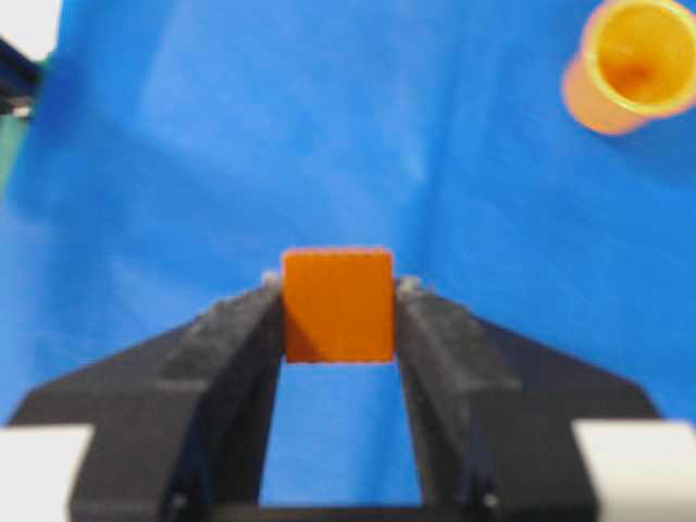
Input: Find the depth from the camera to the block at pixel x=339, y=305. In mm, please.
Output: 155 mm from the camera.
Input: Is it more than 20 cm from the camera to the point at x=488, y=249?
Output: Yes
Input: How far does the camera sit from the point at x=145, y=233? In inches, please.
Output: The point at x=145, y=233 sits about 15.7 in away.
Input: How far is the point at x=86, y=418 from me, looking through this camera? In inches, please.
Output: 3.1 in or so.
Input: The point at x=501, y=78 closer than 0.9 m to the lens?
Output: Yes
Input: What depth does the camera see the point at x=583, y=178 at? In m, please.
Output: Close to 0.399 m.
